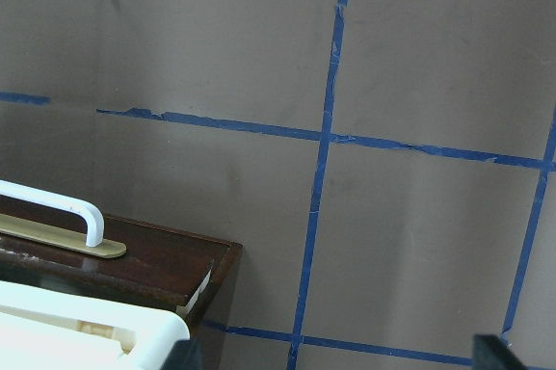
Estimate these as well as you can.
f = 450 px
Reaching the white handle means the fingers travel 175 millimetres left, 20 millimetres up and 181 millimetres forward.
